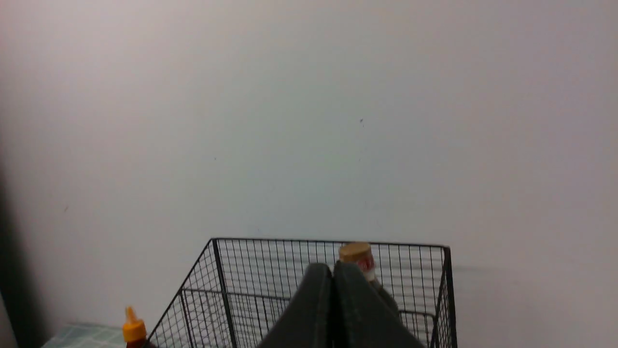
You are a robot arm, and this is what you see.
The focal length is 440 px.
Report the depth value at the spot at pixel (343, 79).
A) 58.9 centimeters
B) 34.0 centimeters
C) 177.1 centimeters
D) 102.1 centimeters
A)

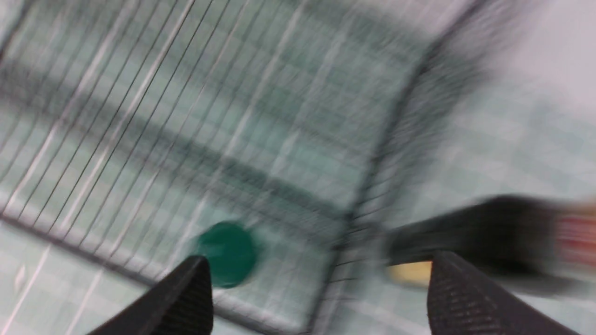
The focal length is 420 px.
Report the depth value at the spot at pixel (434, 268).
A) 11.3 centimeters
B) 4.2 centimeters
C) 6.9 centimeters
A)

